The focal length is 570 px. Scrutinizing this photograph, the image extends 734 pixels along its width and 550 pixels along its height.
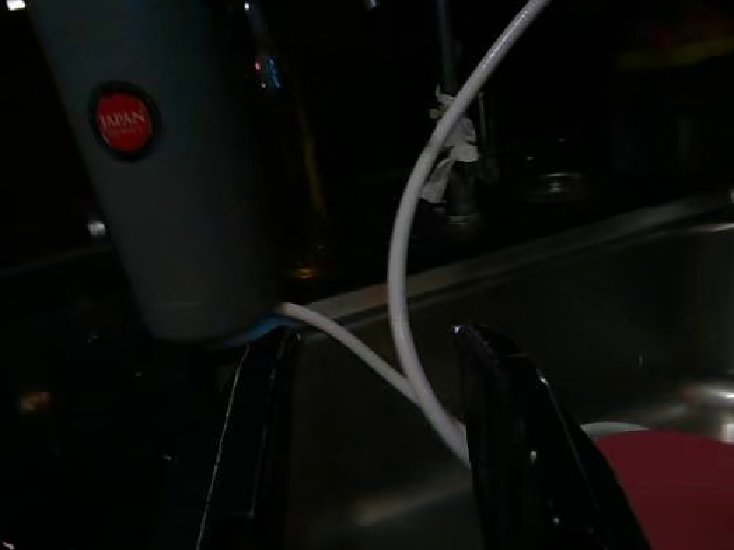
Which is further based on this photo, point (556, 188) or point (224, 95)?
point (556, 188)

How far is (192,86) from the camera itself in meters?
0.338

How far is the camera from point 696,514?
352mm

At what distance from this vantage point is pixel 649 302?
52.5 cm

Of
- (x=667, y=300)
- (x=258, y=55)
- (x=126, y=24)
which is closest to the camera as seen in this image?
(x=126, y=24)

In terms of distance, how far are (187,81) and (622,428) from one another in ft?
1.307

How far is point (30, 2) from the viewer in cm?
31.8

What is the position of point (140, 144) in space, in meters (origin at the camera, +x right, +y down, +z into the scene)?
(-0.137, -0.079, 0.336)

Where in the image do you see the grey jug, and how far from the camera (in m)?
(174,140), 0.340 m

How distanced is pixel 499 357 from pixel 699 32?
57.1cm

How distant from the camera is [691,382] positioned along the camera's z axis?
55.1cm

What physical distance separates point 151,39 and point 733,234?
19.69 inches

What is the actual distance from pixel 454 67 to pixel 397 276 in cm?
22.3

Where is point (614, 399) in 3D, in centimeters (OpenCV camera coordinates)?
(22.8, 11.6, 53.6)

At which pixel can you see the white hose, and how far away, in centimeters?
(401,241), 36.2 centimeters

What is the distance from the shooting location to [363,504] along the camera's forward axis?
1.528 feet

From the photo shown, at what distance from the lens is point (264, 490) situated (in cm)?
6.8

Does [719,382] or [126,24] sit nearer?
[126,24]

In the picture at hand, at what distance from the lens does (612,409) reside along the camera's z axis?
1.759 feet
